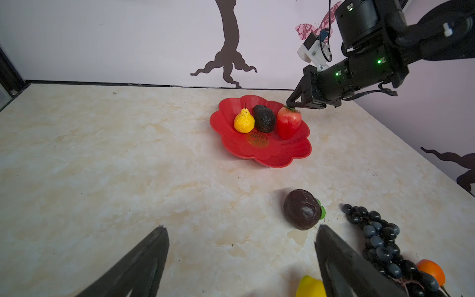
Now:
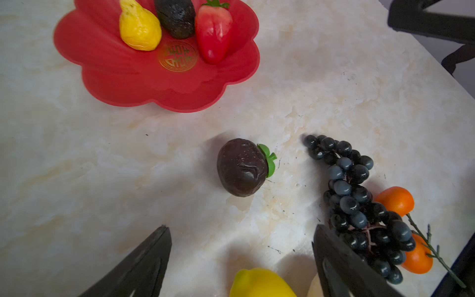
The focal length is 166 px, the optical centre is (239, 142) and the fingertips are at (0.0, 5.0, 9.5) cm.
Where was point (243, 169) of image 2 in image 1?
[306, 205]
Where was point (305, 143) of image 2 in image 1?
[343, 210]
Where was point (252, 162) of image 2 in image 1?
[312, 203]
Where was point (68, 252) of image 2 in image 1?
[189, 234]
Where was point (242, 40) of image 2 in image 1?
[300, 136]
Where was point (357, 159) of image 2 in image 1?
[386, 225]
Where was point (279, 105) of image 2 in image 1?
[322, 180]
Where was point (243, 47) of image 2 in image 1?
[301, 140]
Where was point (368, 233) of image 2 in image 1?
[404, 286]
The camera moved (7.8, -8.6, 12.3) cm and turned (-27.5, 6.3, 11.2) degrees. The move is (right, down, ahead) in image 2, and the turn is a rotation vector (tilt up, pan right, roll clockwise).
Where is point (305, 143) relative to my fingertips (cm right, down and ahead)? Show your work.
Match in image 1: (343, 210)
Lens distortion: small, but non-square pixels can throw off triangulation
Depth by eye: about 24.9 cm
Right of the camera = (x - centre x) * depth / focal length = (305 - 239) * 24.9 / 166 = 9.9 cm
Down from the camera = (y - centre y) * depth / focal length = (143 - 142) * 24.9 / 166 = 0.1 cm
Offset = (right, down, depth) - fingertips = (9.9, 0.1, 24.9) - (0.0, 5.0, 9.5) = (9.9, -4.9, 15.4) cm
Between the fingers? no
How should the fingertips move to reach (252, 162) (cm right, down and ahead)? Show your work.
Match in image 1: (312, 203)
Lens distortion: small, but non-square pixels can throw off triangulation
Depth by eye: about 17.2 cm
Right of the camera = (x - centre x) * depth / focal length = (252 - 239) * 17.2 / 166 = 1.3 cm
Down from the camera = (y - centre y) * depth / focal length = (162 - 142) * 17.2 / 166 = 2.1 cm
Offset = (right, down, depth) - fingertips = (1.3, 2.1, 17.2) - (0.0, 5.0, 9.5) = (1.3, -2.9, 7.7) cm
Between the fingers? no
